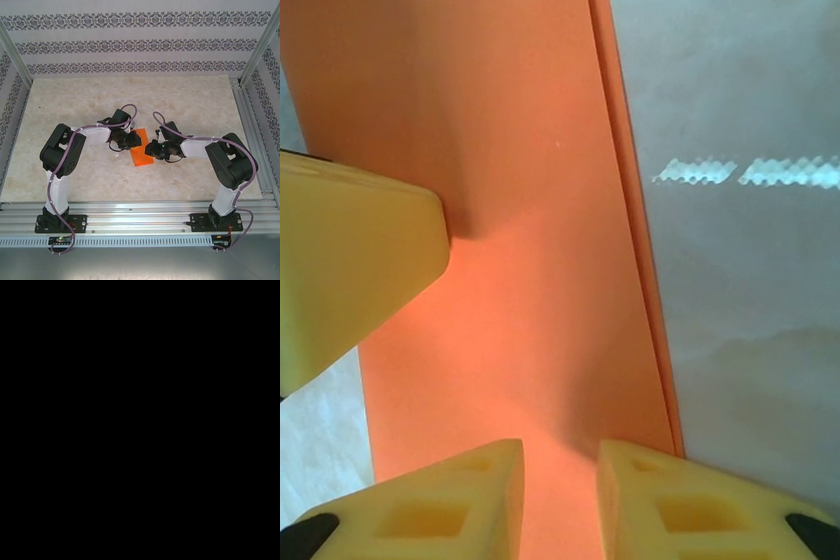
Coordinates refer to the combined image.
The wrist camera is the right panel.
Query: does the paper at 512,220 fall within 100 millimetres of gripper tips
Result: Yes.
